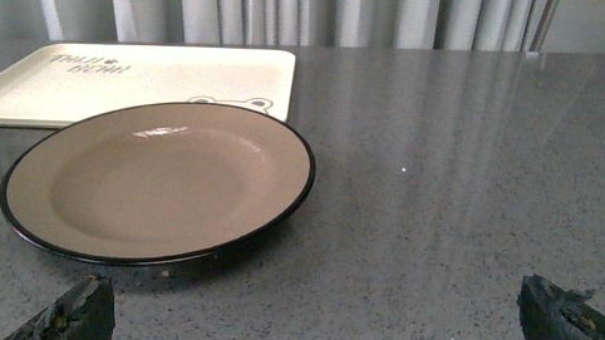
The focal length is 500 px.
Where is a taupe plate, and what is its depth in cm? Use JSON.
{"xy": [162, 182], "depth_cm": 40.3}
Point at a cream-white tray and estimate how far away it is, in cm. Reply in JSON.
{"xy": [65, 83], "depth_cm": 65.1}
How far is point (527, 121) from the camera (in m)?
0.55
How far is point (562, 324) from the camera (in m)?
0.09
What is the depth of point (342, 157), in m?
0.48
